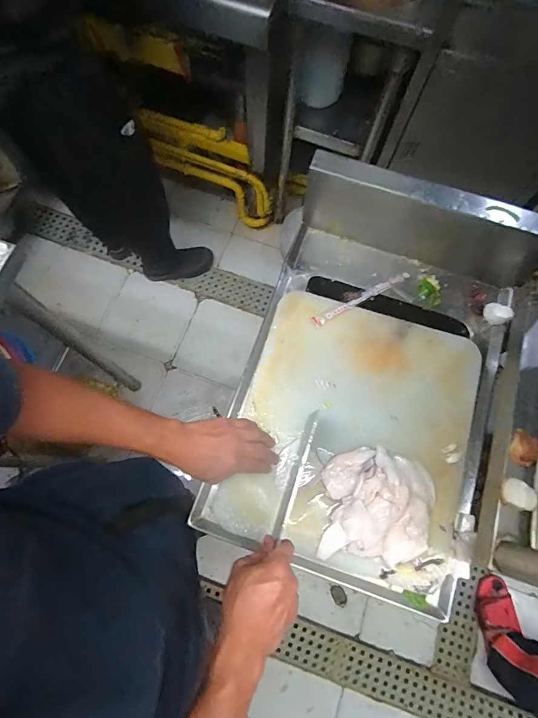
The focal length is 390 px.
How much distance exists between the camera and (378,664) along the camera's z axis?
46.02 inches

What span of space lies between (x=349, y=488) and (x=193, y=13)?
108.3 centimetres

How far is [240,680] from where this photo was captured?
14.71 inches

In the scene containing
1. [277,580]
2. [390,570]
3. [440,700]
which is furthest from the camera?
[440,700]

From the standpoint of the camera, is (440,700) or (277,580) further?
(440,700)

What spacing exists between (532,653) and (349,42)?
1.677m

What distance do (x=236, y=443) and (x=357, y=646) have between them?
1052 millimetres

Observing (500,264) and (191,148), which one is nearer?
(500,264)

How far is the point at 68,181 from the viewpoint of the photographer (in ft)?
4.469

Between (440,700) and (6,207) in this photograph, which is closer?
(440,700)

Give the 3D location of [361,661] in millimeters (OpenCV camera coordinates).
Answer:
(281, 913, 1174)

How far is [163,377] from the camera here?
1387mm

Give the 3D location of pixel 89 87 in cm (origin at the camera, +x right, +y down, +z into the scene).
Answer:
(-49.6, -74.8, 107.2)

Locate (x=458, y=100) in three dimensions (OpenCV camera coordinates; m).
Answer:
(0.526, -0.718, 1.080)

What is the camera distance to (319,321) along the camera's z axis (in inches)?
24.75

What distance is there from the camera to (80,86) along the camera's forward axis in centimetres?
106.1

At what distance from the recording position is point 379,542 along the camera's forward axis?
547 mm

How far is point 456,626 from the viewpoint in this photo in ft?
3.933

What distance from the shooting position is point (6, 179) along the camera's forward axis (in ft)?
4.045

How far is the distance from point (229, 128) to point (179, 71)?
0.673 ft

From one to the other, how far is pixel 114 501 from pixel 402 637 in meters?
1.164

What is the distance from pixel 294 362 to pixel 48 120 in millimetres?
1122

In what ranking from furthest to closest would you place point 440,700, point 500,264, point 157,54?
point 440,700, point 157,54, point 500,264
